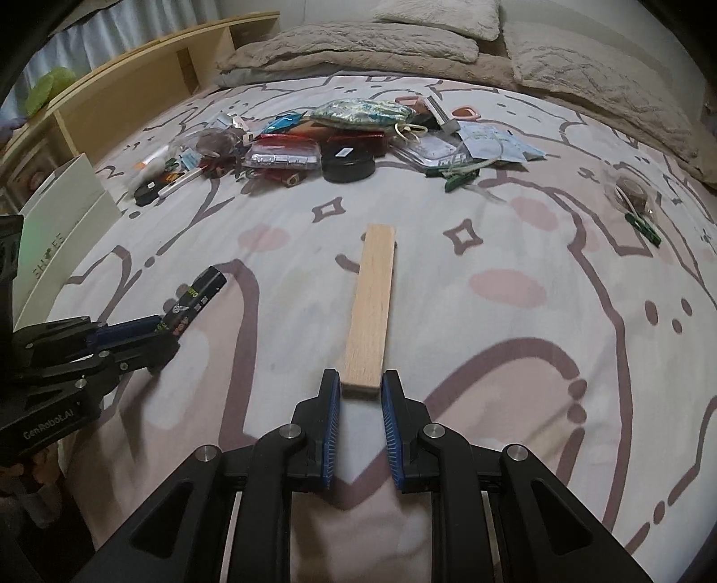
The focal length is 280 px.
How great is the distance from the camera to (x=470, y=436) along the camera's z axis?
10.2cm

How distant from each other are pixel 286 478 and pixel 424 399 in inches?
2.81

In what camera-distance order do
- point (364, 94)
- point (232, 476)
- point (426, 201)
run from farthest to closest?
point (364, 94)
point (426, 201)
point (232, 476)

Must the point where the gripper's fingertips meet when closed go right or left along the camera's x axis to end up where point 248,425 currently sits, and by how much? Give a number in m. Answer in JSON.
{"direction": "left", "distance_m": 0.053}

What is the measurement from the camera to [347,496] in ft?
0.31

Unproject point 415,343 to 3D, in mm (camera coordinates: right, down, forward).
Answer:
(26, 17, 131)

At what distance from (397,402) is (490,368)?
54 mm

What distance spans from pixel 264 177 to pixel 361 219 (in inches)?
5.53

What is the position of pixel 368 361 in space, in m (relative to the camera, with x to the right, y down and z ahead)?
(0.003, 0.022, 0.118)

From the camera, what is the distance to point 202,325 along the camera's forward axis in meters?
0.15

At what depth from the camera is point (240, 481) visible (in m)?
0.06

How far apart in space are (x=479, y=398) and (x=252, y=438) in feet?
0.34

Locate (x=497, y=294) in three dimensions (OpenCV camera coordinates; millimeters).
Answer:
(76, -8, 142)

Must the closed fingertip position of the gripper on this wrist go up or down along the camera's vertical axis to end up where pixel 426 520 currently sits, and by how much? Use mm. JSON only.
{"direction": "down", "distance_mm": 47}

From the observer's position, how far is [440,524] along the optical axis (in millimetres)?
47

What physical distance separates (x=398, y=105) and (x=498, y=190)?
0.456 ft

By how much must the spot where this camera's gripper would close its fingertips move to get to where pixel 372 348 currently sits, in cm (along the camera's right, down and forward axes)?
(0.4, -1.9, -0.8)

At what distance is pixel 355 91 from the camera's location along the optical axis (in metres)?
0.42

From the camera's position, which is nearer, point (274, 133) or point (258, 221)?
point (258, 221)

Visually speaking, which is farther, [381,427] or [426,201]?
[426,201]

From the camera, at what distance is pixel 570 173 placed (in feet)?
0.73

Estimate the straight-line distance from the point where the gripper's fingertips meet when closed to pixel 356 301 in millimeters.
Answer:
41

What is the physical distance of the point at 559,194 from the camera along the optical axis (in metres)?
0.20

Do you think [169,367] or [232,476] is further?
[169,367]

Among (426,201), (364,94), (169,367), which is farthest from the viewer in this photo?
(364,94)

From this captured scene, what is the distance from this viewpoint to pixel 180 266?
186mm
